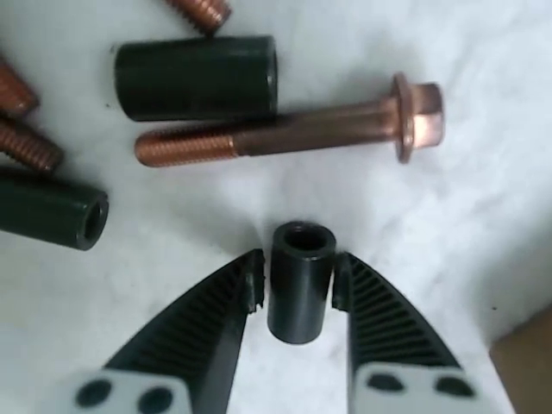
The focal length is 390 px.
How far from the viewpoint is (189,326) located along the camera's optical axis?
9.5 centimetres

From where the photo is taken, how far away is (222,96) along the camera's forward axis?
0.082 metres

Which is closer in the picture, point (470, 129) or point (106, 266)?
point (470, 129)

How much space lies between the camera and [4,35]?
0.087 m

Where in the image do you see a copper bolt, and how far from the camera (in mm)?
(328, 130), 85 mm

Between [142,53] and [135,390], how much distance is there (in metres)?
0.067

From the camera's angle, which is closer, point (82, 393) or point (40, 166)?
point (82, 393)

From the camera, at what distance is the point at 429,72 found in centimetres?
8.4

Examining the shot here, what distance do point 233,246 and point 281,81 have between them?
0.159 feet

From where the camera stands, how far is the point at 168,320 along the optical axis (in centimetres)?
9.6

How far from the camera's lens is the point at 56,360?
0.464 ft

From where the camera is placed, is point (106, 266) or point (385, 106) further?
point (106, 266)

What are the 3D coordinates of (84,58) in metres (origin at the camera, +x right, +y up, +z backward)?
(-0.045, 0.034, -0.088)

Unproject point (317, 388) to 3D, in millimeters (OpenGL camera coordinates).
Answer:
(12, -65, -141)

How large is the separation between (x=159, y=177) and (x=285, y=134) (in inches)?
1.49

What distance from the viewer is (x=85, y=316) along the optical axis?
0.130m

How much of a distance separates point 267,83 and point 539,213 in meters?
0.075

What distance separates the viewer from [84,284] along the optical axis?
0.123 metres

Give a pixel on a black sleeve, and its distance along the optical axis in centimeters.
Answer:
(301,279), 10.7 centimeters
